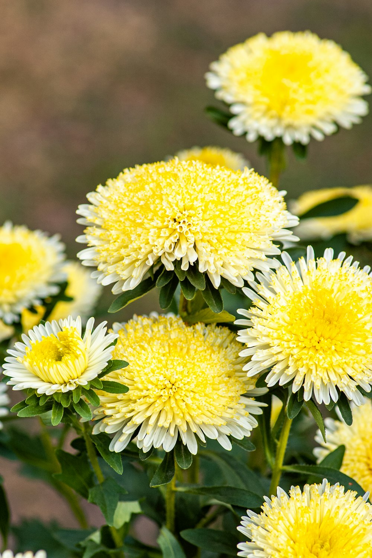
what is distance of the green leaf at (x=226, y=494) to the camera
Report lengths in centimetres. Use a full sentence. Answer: The z-distance from the camera to the green leaf at (x=226, y=494) is 37.5 cm.
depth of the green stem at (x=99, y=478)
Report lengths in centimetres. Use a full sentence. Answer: From the viewpoint of this photo, the green stem at (x=99, y=478) is 37.4 cm away.
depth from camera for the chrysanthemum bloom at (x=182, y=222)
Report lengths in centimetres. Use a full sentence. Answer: The distance between the lens and the chrysanthemum bloom at (x=182, y=222) is 35.5 cm.
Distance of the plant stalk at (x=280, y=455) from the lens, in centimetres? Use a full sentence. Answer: Looking through the camera, the plant stalk at (x=280, y=455) is about 37.5 cm away.
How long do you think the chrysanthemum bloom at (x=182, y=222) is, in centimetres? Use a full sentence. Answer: The span of the chrysanthemum bloom at (x=182, y=222) along its longest direction is 8.4 cm.
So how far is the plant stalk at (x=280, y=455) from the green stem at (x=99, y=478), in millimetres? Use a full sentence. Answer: A string stretched from the plant stalk at (x=280, y=455) to the green stem at (x=99, y=478) would measure 72 mm.
